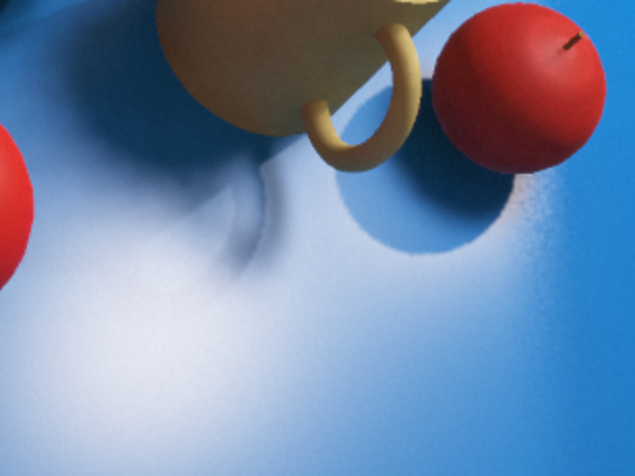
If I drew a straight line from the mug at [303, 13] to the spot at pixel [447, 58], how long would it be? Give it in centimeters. That's roughly 9.6 cm.
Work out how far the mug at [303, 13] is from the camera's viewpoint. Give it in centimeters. Maybe 63.1 cm.
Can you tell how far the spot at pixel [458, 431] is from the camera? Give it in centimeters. 67.6 cm, roughly.
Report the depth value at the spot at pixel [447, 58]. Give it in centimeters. Estimated at 71.0 cm.
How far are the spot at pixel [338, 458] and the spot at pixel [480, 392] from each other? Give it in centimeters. roughly 7.2 cm
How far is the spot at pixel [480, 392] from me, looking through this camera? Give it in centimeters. The spot at pixel [480, 392] sits about 68.9 cm away.
